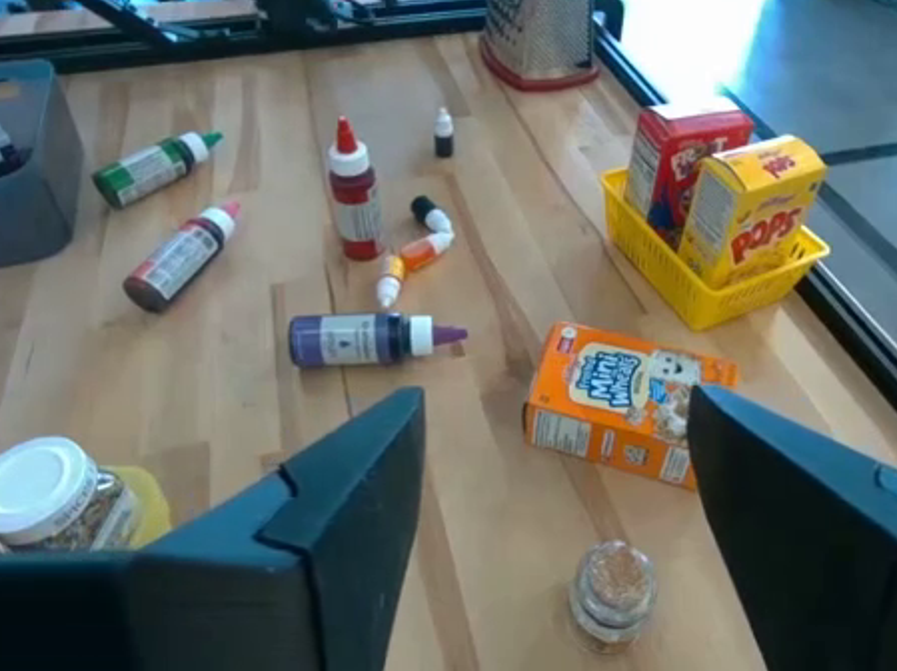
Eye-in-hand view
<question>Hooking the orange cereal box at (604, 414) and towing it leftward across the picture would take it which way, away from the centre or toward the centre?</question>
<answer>Toward the centre.</answer>
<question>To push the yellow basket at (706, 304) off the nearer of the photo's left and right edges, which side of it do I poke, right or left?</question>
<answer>Left.</answer>
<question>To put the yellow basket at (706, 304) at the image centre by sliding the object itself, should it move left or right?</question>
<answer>Left.</answer>
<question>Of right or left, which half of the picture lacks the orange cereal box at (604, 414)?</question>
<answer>Left.</answer>
